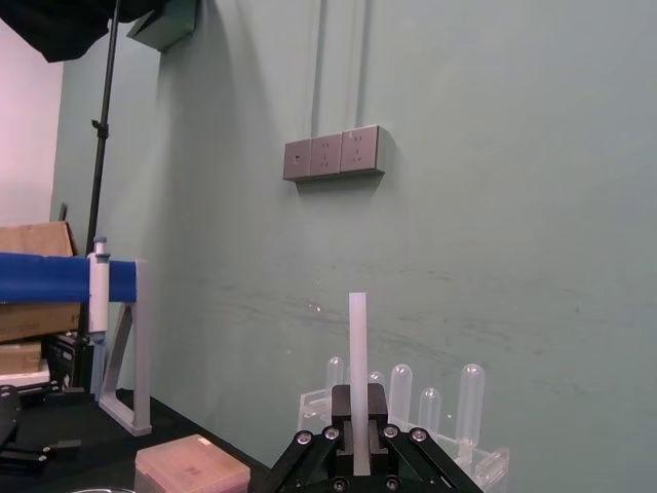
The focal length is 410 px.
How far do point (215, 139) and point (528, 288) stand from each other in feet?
3.208

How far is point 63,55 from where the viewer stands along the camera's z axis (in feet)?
3.624

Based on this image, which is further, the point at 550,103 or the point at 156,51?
the point at 156,51

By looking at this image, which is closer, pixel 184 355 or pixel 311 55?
pixel 311 55

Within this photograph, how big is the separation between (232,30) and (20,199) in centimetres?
180.3

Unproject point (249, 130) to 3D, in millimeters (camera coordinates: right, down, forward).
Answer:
(-227, -336, 1109)

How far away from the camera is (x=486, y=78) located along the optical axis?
0.679 metres

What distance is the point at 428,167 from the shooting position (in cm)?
74.0

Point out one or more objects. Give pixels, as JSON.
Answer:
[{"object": "rod", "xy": [358, 340]}]

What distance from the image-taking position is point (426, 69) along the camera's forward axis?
757 millimetres

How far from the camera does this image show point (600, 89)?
0.569 m

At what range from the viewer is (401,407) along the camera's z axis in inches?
10.91

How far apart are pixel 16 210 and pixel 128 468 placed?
230.3 centimetres

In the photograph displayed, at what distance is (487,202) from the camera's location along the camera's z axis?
66.5cm

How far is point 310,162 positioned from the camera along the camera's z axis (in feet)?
2.943

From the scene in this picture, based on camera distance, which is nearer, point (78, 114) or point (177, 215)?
point (177, 215)

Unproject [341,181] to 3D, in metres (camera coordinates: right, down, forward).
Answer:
(0.019, -0.155, 0.876)

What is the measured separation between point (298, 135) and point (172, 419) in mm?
668
